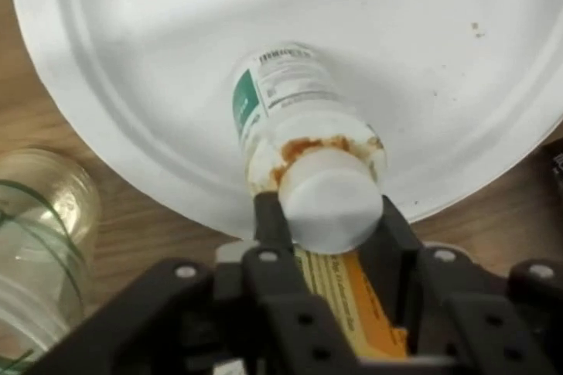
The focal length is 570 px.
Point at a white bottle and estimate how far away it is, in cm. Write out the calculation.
Pixel: (309, 144)
Endpoints: (250, 190), (356, 111)
Size in pixels = √((356 - 250)² + (190 - 111)²) = 132 px
Actual size ≈ 4.0 cm
Depth = focal length · actual size / size in pixels = 570 · 4.0 / 132 = 17.3 cm
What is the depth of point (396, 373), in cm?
9.4
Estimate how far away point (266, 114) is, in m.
0.179
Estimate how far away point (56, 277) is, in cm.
18.2
